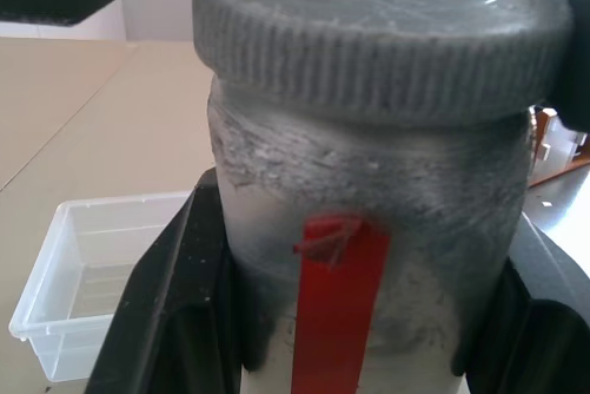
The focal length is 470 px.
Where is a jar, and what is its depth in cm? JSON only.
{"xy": [370, 236], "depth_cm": 5.5}
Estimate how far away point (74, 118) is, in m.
0.491
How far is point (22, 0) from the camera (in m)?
0.084
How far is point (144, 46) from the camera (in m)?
0.719
